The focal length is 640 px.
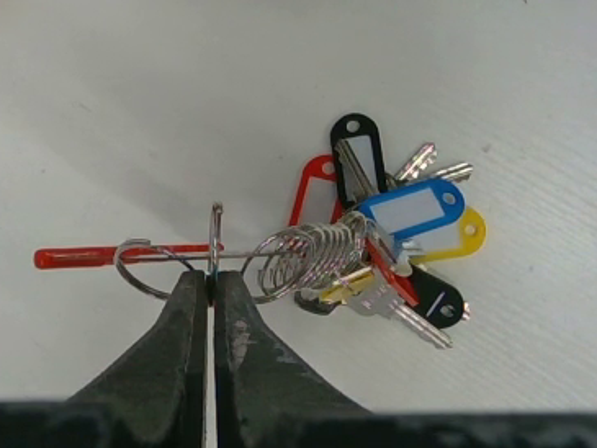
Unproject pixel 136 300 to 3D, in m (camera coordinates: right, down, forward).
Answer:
(-0.078, 0.037, 0.302)

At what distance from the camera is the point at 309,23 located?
0.999 feet

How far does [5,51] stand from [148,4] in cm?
8.1

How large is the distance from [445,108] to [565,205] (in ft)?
0.216

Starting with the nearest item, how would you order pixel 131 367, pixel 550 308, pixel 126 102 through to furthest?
1. pixel 131 367
2. pixel 550 308
3. pixel 126 102

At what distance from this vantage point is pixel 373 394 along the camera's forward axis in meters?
0.292

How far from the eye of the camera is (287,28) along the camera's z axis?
0.305m

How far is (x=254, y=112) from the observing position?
0.304 m

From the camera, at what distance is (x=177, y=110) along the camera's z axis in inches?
12.08

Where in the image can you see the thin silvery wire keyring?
(166, 267)

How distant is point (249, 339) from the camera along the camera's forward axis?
0.327 feet

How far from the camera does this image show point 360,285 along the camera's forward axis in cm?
27.6

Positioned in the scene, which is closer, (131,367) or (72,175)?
(131,367)

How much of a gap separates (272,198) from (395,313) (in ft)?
0.247

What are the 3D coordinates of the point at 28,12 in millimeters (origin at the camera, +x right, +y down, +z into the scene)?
(-141, -111, 316)

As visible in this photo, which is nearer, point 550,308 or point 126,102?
point 550,308

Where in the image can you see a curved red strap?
(82, 254)

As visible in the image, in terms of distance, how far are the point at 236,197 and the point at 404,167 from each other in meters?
0.078

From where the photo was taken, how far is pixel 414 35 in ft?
0.986
